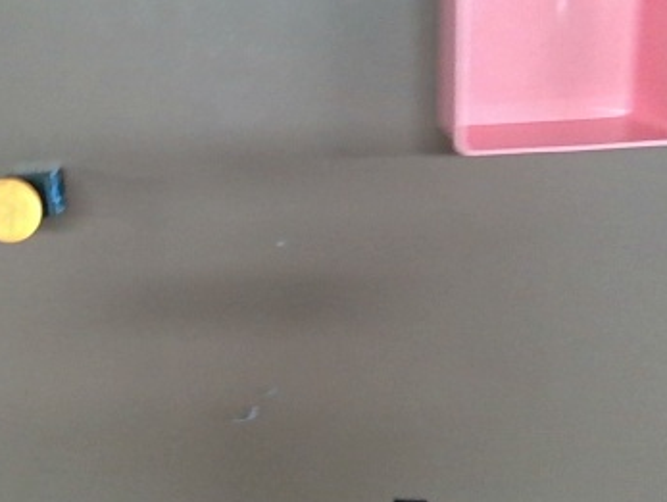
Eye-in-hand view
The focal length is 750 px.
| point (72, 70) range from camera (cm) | 47.8 |
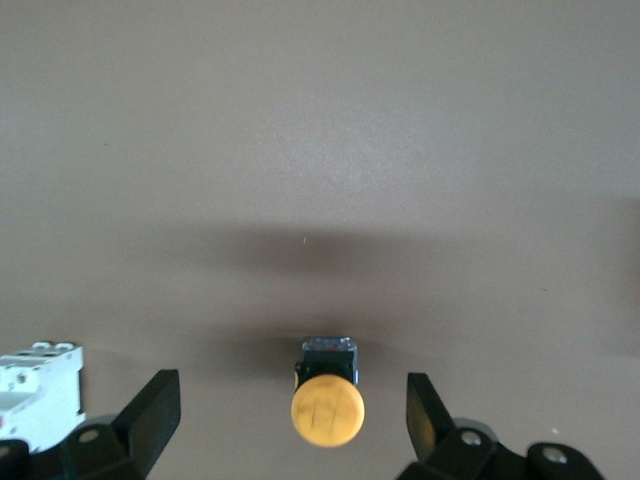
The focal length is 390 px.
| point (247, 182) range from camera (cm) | 26.8 |
